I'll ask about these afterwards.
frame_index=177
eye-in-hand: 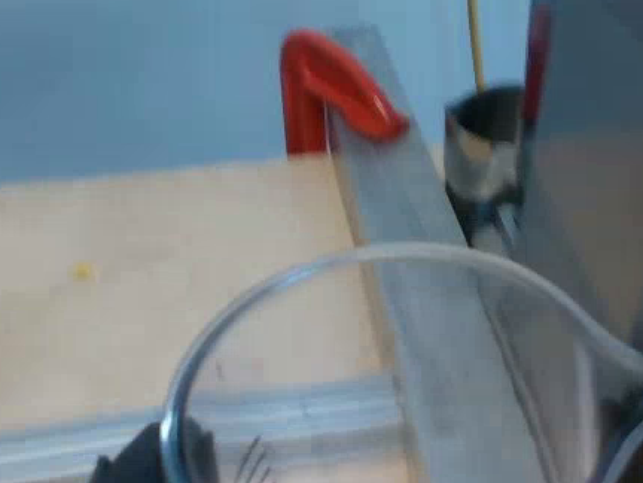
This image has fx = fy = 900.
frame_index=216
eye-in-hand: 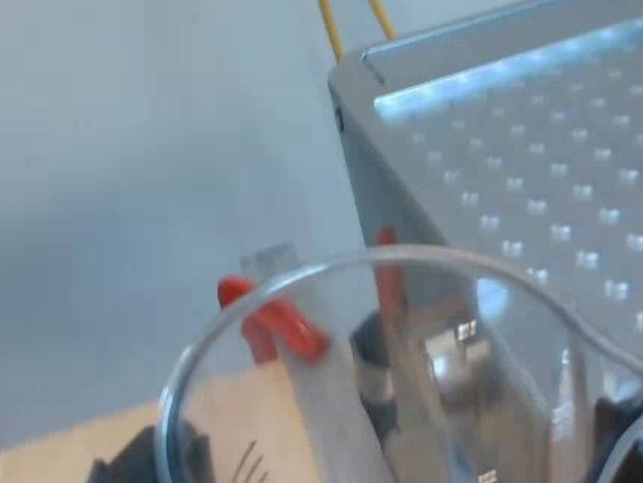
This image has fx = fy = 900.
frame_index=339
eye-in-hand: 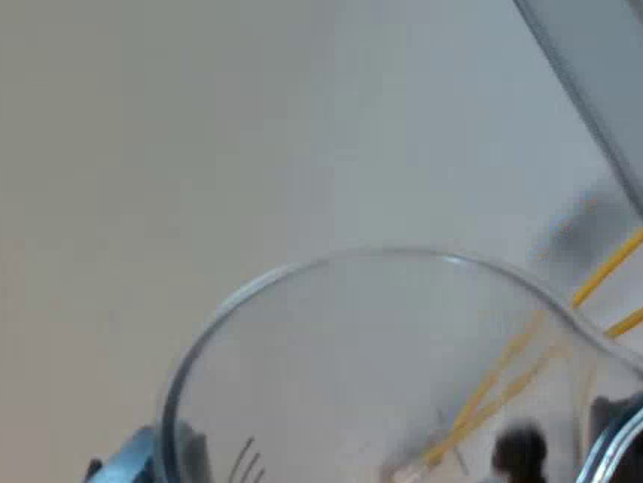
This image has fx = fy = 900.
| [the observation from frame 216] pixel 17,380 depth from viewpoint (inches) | 52 |
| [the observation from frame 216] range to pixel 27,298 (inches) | 49 |
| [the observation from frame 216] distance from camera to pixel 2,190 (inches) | 46 |
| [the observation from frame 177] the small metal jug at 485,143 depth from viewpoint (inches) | 18 |
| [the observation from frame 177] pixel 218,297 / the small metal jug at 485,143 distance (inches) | 7 |
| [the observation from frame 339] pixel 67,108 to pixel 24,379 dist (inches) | 11 |
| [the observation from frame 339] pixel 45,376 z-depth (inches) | 36 |
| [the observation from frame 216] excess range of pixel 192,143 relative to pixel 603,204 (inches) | 35 |
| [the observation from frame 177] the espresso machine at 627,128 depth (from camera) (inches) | 11 |
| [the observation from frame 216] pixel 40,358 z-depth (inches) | 51 |
